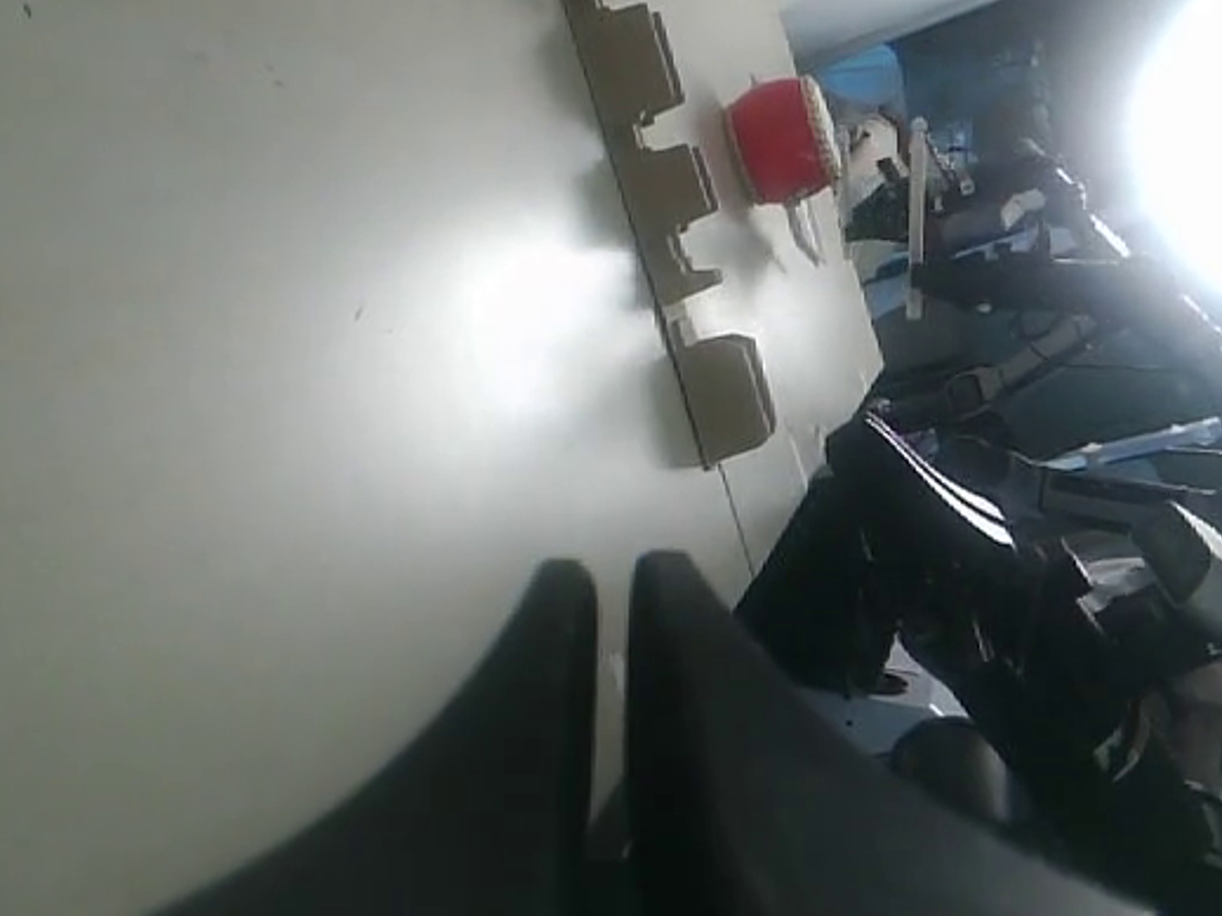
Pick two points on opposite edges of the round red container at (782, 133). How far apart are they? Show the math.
Physical size ≈ 14.3 cm
Edge pixels: (764, 80), (805, 200)
Apparent size = sqrt((805 - 764)^2 + (200 - 80)^2) = 127 px
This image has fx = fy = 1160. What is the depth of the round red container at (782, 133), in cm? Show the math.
Depth = focal length * physical size / apparent size = 1160 * 14.3 / 127 = 130.6 cm
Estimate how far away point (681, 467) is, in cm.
78.1
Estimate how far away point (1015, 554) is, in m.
0.45
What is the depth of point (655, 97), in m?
0.83
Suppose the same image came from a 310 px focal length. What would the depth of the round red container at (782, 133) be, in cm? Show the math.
Depth = focal length * physical size / apparent size = 310 * 14.3 / 127 = 34.9 cm
